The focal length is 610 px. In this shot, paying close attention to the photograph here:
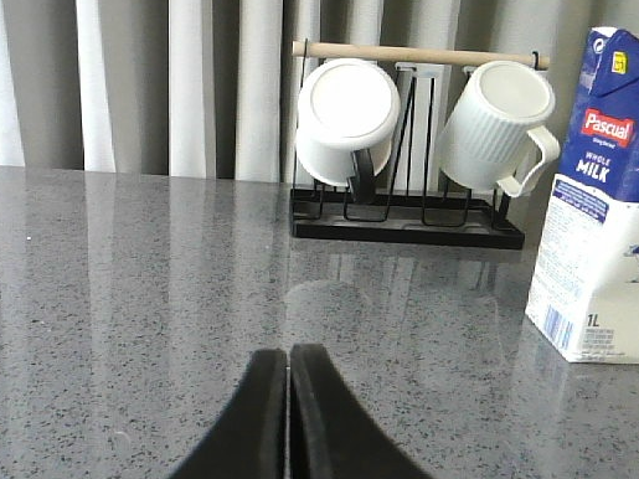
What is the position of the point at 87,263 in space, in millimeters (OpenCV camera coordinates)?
(-191, 20, 496)

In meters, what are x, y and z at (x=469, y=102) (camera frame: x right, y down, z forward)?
(0.132, -0.121, 0.541)

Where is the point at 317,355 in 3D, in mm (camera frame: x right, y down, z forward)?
(0, 20, 106)

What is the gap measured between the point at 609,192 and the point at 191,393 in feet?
0.89

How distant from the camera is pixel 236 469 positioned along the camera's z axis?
7.3cm

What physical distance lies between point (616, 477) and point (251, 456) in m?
0.29

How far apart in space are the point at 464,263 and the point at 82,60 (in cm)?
49.7

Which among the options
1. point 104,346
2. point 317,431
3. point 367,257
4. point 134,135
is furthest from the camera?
point 134,135

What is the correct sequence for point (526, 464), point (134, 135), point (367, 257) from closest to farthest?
point (526, 464) < point (367, 257) < point (134, 135)

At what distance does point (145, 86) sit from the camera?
0.75 metres

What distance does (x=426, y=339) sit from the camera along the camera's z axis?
0.41 meters

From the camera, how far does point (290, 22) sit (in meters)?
0.70

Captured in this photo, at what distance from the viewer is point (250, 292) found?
1.522 feet

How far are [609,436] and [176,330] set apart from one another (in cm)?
26.2

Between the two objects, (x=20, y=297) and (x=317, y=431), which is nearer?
(x=317, y=431)

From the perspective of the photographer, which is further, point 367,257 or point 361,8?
point 361,8

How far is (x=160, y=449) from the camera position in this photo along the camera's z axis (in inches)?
11.59

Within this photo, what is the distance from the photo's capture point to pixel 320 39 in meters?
0.71

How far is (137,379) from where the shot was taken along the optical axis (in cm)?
34.8

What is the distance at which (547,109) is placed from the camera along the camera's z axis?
52.7cm

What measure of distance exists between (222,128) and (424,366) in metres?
0.48

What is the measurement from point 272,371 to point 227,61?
692 millimetres

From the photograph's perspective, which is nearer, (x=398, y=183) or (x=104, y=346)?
(x=104, y=346)
